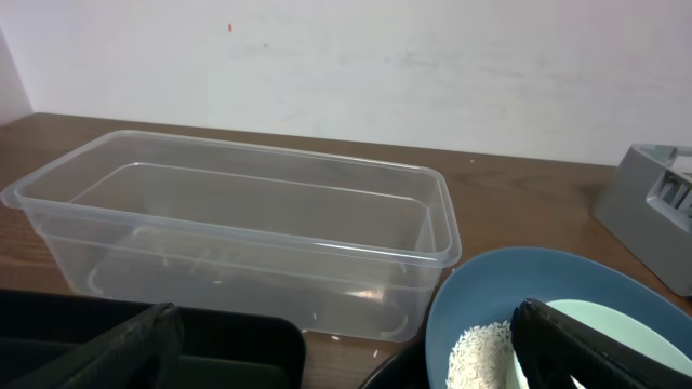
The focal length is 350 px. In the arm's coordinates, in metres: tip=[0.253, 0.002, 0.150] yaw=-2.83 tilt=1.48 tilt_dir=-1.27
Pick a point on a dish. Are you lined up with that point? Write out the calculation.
Dish: at (488, 303)
Going straight down, the gripper lands: below the picture
Gap right in the picture ≈ 0.122 m
Gap up in the picture ≈ 0.125 m
Picture right, in the arm's axes = (cos(yaw), sin(yaw)) = (cos(-2.83), sin(-2.83)) = (-0.952, -0.307)
Picture up, in the arm's axes = (-sin(yaw), cos(yaw)) = (0.307, -0.952)
Move = gap right × picture right + gap up × picture up = 0.122 × (-0.952, -0.307) + 0.125 × (0.307, -0.952) = (-0.078, -0.156) m
New position = tip + move = (0.253, 0.002) + (-0.078, -0.156) = (0.175, -0.154) m
Length of the move = √((-0.078)² + (-0.156)²) = 0.174 m
Lined up (within 0.02 m)? 0.174 ≥ 0.02, so no
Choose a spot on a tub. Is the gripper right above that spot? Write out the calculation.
Tub: at (239, 233)
Going straight down, the gripper lands: below the picture
Gap right in the picture ≈ -0.062 m
Gap up in the picture ≈ 0.114 m
Picture right, in the arm's axes = (cos(yaw), sin(yaw)) = (cos(-2.83), sin(-2.83)) = (-0.952, -0.307)
Picture up, in the arm's axes = (-sin(yaw), cos(yaw)) = (0.307, -0.952)
Move = gap right × picture right + gap up × picture up = -0.062 × (-0.952, -0.307) + 0.114 × (0.307, -0.952) = (0.094, -0.089) m
New position = tip + move = (0.253, 0.002) + (0.094, -0.089) = (0.347, -0.087) m
Length of the move = √(0.094² + (-0.089)²) = 0.129 m
Lined up (within 0.02 m)? 0.129 ≥ 0.02, so no
